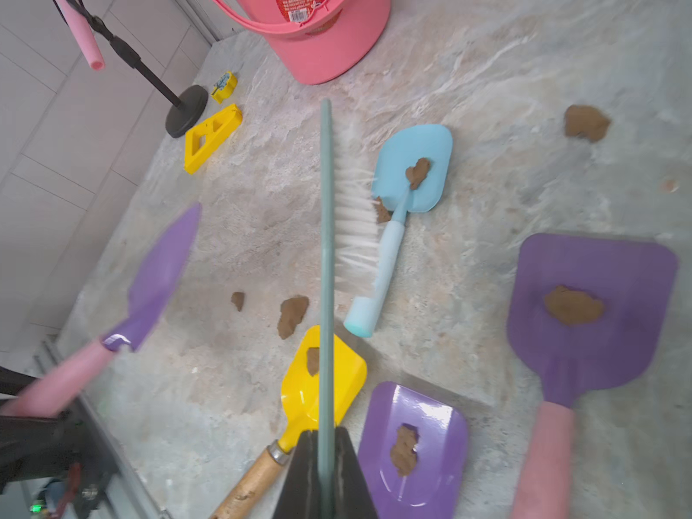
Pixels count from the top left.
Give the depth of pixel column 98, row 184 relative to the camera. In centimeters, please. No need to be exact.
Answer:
58 cm.
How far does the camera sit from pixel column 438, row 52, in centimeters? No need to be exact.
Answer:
35 cm.
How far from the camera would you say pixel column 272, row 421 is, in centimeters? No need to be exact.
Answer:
27 cm.
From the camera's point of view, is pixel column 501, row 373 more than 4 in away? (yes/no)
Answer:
Yes.
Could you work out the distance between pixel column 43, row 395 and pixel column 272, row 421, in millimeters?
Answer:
176 mm.
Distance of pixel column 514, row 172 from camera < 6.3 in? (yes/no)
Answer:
No.
